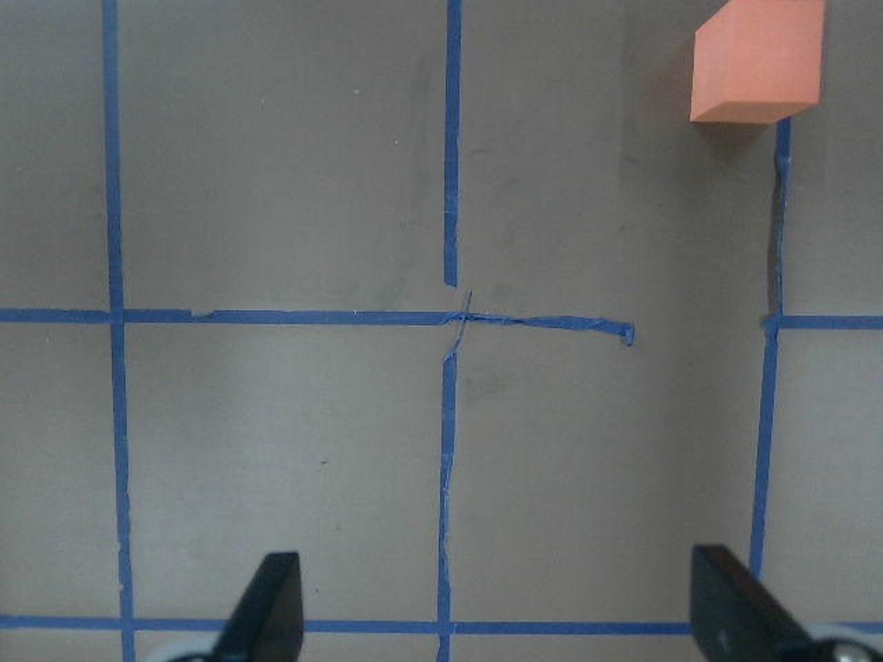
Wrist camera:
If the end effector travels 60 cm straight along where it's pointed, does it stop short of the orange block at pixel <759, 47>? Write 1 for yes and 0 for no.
0
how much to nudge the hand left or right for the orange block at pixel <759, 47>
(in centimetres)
Should be 18.2 cm to the right.
